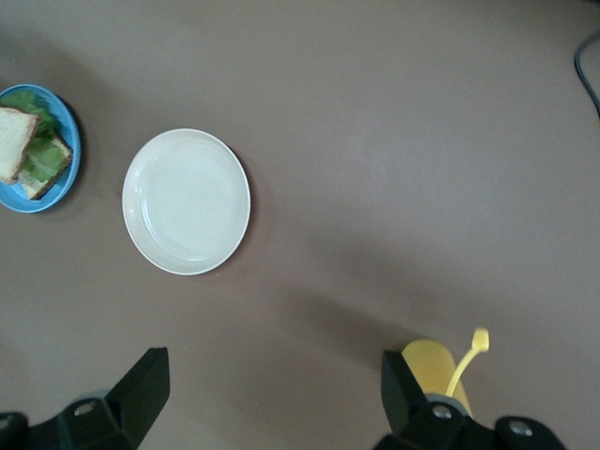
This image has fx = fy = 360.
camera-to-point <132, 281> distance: 548 mm
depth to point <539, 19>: 392 mm
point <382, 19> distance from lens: 434 mm
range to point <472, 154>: 415 mm
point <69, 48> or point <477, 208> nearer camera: point <477, 208>
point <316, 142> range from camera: 462 mm
